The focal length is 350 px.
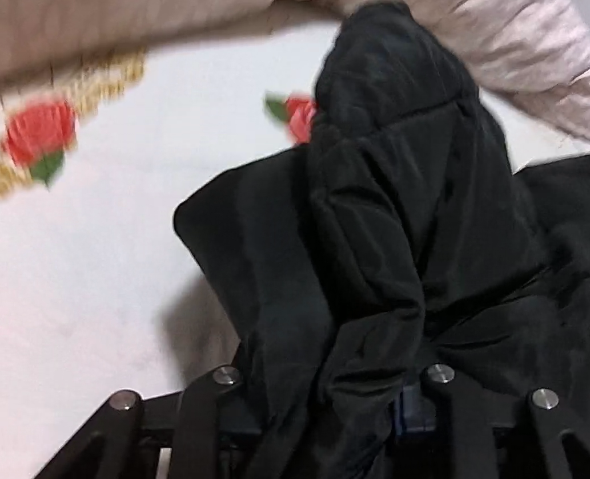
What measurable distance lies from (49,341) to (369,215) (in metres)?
0.17

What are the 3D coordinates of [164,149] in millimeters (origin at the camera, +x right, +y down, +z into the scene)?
(-93, -61, 228)

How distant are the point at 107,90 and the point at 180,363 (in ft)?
0.69

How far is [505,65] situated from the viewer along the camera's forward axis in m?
0.44

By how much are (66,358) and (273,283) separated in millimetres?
132

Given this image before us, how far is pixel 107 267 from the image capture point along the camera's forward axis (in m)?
0.18

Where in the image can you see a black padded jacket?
(412, 212)

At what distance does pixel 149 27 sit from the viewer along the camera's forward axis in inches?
9.87

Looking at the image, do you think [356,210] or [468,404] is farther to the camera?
[356,210]

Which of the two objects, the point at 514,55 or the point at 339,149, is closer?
the point at 339,149

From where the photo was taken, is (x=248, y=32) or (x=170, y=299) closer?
(x=170, y=299)

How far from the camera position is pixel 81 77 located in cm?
22.9

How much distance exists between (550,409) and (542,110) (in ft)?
2.27

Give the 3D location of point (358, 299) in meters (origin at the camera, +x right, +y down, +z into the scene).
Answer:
(0.017, 0.017, 0.094)

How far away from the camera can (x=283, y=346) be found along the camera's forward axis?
0.09 metres

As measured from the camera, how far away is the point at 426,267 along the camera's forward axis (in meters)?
0.11

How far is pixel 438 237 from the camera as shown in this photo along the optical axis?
0.11 m

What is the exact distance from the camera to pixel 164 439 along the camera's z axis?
0.230 feet
